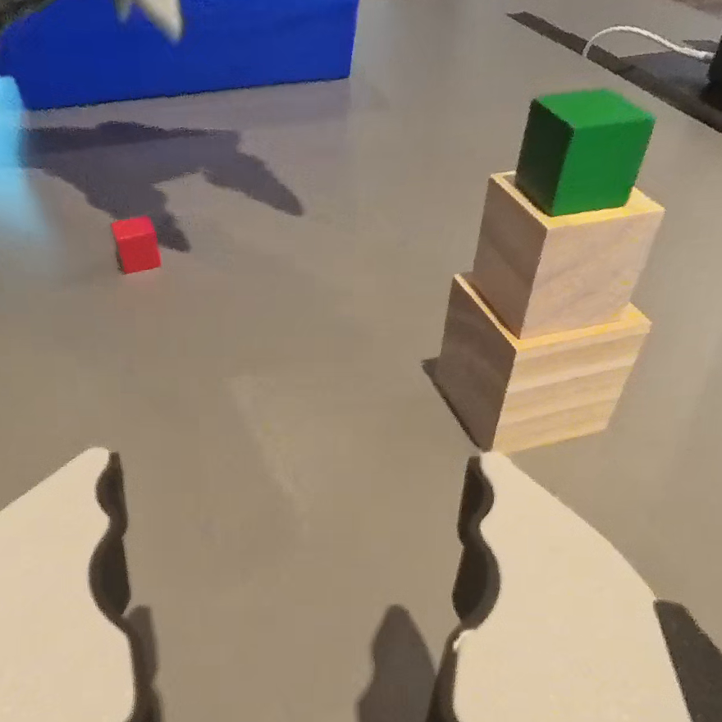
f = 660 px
1. Say which is nearer to the lens: the large pale wooden cube @ x=539, y=379 or the green painted cube @ x=583, y=149.
(A) the large pale wooden cube
(B) the green painted cube
(B) the green painted cube
2. Say which is nearer to the lens: the medium pale wooden cube @ x=564, y=260 or the blue plastic bin @ x=258, y=38.
(A) the medium pale wooden cube
(B) the blue plastic bin
(A) the medium pale wooden cube
3. Say which is nearer to the lens: the spot at x=240, y=107 or the small red cube @ x=137, y=244.
(A) the small red cube @ x=137, y=244
(B) the spot at x=240, y=107
(A) the small red cube @ x=137, y=244
